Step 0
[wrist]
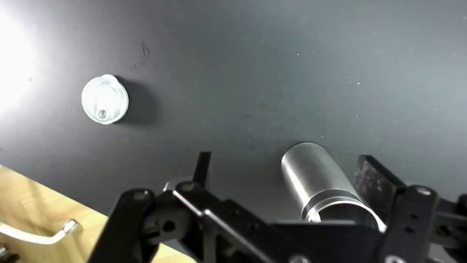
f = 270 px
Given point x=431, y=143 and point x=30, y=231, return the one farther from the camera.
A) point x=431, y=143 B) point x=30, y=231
B

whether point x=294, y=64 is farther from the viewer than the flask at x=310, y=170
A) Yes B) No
A

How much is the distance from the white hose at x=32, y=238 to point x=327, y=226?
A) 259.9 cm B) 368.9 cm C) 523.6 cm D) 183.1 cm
D

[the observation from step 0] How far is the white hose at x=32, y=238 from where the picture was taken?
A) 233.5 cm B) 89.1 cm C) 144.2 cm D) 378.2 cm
C

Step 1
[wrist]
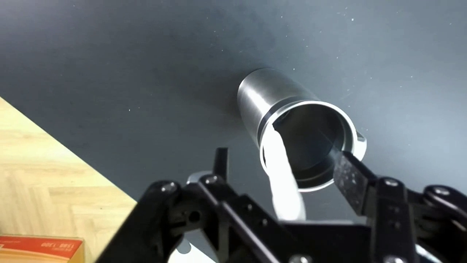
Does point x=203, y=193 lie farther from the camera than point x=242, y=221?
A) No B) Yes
B

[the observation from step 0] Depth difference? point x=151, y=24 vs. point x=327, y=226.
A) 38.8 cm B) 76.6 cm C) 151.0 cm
A

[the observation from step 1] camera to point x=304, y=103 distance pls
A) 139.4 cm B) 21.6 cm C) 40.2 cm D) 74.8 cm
B

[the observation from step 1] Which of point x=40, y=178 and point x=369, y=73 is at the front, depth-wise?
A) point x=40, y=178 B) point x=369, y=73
B

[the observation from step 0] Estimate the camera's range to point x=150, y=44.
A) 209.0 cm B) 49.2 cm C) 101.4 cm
B

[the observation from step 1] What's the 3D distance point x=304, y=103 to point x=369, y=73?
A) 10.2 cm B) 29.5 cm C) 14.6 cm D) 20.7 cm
B

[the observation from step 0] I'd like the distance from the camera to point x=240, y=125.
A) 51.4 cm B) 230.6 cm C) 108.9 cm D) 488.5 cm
A

